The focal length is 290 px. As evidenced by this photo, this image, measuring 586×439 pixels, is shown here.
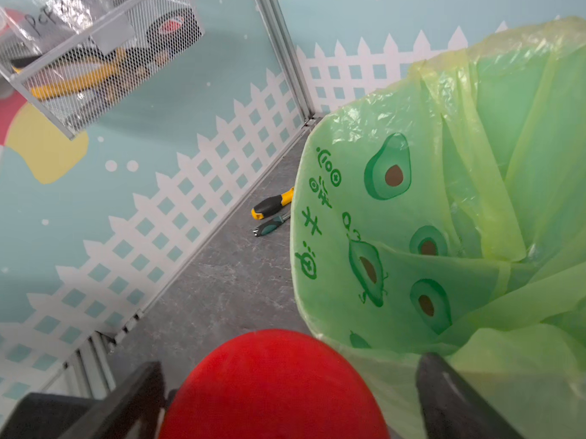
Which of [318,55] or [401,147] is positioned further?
[318,55]

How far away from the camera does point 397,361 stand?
12.2 centimetres

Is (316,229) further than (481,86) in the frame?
No

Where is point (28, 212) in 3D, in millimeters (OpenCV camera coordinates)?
(-445, -11, 465)

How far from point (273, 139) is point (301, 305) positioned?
69.0cm

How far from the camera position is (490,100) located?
236 millimetres

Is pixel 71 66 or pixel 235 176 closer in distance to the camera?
pixel 71 66

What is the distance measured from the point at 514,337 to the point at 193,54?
65.6 centimetres

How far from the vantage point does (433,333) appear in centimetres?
27.8

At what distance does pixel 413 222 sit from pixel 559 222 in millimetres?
110

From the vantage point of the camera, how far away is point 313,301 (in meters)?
0.163

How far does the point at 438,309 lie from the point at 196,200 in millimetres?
559

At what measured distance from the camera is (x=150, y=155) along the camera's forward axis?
0.578 metres

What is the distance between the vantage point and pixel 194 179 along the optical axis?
661 millimetres

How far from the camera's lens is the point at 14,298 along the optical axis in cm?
48.3

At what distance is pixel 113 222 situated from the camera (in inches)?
22.13

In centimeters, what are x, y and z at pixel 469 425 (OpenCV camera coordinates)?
(4.3, 4.7, 7.0)
